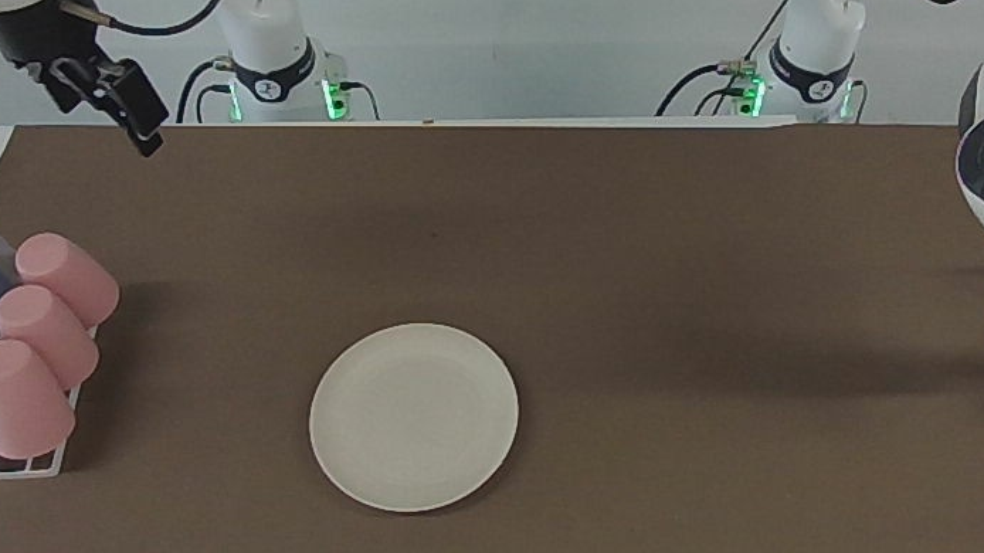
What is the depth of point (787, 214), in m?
1.164
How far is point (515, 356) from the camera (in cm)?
102.2
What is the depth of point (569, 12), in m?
1.845
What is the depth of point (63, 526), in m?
0.897
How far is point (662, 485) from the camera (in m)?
0.935
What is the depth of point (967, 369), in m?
1.021
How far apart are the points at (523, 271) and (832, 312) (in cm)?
38.5
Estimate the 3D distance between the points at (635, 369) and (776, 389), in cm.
16.4
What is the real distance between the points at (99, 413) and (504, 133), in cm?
63.0
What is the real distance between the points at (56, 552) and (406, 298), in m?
0.455
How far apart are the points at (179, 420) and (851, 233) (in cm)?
85.3
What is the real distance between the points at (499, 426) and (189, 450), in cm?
33.8
